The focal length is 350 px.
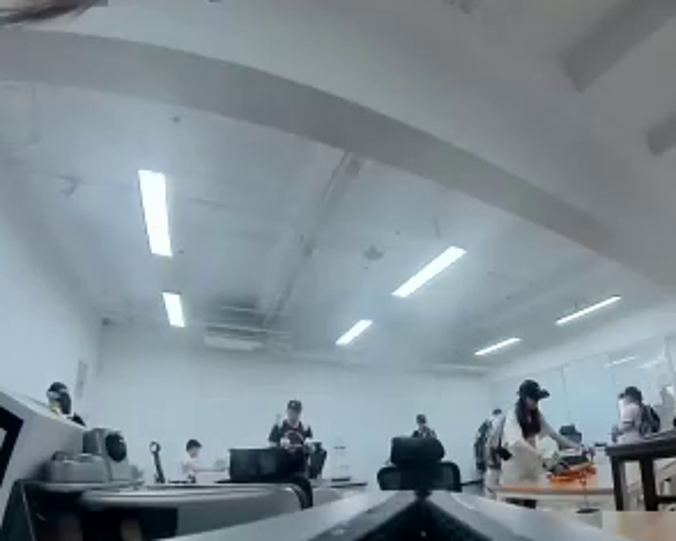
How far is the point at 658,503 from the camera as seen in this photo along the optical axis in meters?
0.80

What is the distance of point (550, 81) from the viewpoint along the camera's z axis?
2.14 m

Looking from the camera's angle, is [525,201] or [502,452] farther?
[502,452]

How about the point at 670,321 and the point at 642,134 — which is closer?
the point at 642,134

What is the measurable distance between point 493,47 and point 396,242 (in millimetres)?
3036

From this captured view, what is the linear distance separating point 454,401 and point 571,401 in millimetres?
2500

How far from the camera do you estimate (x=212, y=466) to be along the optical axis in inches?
210.54

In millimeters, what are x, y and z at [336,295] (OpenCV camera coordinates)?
(-29, 438, 6143)

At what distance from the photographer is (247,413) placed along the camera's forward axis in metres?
5.92

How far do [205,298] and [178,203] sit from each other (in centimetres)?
234.8

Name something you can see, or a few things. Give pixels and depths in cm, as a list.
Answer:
- distant table [546, 489]: 162.3 cm

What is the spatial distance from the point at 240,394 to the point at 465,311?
182.29 inches

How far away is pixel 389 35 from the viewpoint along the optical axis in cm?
144.7

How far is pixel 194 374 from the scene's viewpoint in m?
5.96

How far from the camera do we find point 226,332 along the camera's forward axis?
6172 millimetres

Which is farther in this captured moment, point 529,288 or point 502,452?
point 529,288

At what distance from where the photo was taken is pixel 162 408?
217.68 inches

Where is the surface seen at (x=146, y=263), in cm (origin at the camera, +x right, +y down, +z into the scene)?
(-268.3, -14.2, 481.9)
